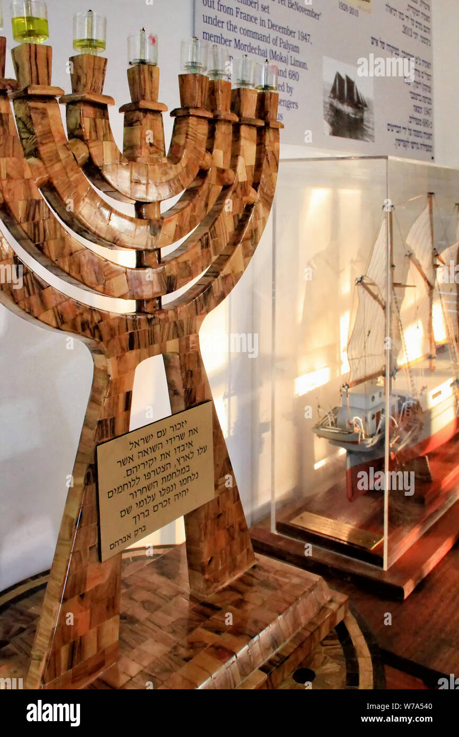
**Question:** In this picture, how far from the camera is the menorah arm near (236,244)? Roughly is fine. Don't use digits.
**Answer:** one hundred fifteen centimetres

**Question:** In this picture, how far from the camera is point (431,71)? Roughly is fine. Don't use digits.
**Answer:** two hundred fifteen centimetres

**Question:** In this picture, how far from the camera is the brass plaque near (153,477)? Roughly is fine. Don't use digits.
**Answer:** one hundred nine centimetres

